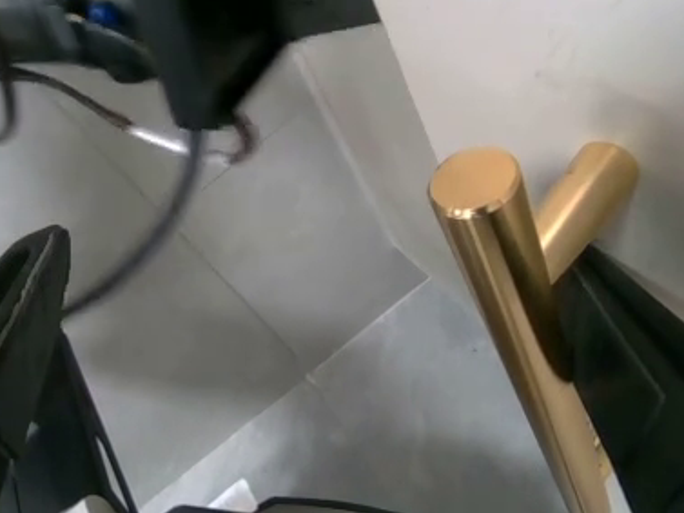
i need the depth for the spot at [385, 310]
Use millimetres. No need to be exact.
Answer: Its depth is about 900 mm.
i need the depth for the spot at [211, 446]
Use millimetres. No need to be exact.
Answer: Its depth is about 907 mm.
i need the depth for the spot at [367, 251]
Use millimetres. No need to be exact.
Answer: Its depth is about 810 mm.
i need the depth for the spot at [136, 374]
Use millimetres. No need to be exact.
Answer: Its depth is about 748 mm.
